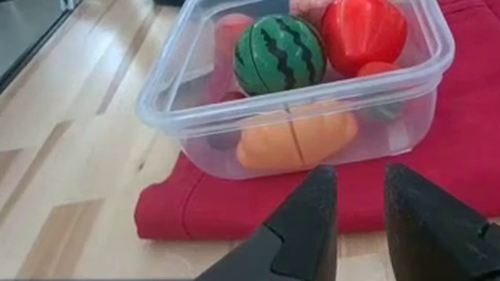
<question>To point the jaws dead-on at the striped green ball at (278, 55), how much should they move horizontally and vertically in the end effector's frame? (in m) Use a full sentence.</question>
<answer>To line the gripper up with the striped green ball at (278, 55) in its own frame, it should move 0.033 m left and 0.021 m down.</answer>
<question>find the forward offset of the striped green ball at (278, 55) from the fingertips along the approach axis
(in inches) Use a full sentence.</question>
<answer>Along the tool axis, the striped green ball at (278, 55) sits beyond the tool tip by 7.4 in.</answer>
